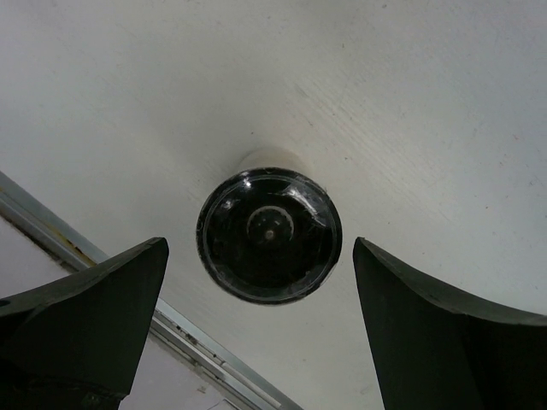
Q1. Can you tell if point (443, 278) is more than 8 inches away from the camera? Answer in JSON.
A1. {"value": true}

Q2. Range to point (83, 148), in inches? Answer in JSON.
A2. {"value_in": 10.4}

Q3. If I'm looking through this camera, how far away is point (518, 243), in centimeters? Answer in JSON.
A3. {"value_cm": 27.7}

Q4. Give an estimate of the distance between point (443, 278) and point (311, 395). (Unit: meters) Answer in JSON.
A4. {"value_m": 0.164}

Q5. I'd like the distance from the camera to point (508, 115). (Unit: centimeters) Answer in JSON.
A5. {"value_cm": 25.3}

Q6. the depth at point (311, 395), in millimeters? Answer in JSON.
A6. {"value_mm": 317}

